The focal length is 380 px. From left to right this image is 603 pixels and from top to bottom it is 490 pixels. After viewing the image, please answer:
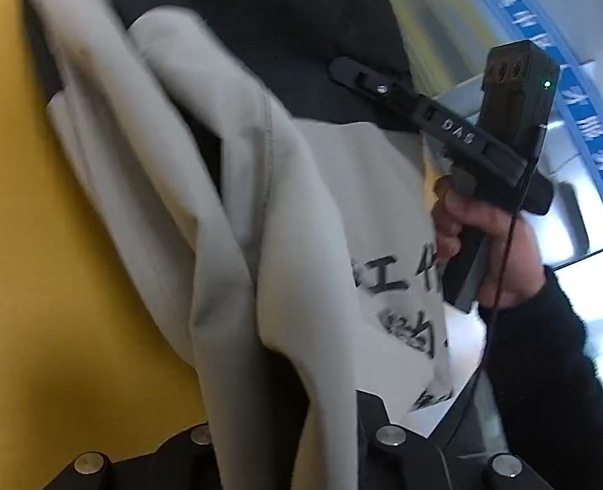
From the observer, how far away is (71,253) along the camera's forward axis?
0.15 metres

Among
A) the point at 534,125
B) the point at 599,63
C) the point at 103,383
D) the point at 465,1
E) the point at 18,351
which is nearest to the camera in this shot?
the point at 18,351

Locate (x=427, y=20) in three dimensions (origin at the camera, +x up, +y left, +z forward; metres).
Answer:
(0.625, -0.350, 0.902)

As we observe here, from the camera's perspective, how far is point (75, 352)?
0.462 feet

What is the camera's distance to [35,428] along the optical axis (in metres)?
0.11

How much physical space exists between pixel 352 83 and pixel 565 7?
89.0cm

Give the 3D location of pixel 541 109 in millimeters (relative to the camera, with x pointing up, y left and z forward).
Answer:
(103, -180, 238)

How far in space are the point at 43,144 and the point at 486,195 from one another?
0.951 ft

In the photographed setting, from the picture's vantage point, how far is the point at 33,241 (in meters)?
0.14

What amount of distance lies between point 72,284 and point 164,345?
0.176ft

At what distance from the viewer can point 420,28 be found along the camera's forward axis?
3.003 feet

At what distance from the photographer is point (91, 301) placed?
0.505 ft

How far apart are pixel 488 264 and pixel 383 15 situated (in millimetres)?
221

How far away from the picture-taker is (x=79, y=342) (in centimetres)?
14.4

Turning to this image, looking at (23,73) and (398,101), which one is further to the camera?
(398,101)

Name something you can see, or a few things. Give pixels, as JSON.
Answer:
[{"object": "garment", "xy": [236, 177]}]

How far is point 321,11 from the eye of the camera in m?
0.24

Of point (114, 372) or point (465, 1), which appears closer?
point (114, 372)
